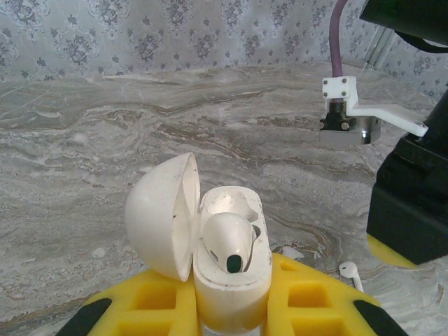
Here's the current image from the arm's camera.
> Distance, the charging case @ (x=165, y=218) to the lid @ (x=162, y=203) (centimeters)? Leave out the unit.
0.4
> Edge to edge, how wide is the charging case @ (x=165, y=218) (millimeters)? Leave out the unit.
44
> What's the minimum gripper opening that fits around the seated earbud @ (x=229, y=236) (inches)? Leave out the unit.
0.5
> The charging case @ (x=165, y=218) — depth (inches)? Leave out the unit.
2.5
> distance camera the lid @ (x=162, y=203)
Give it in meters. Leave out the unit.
0.066
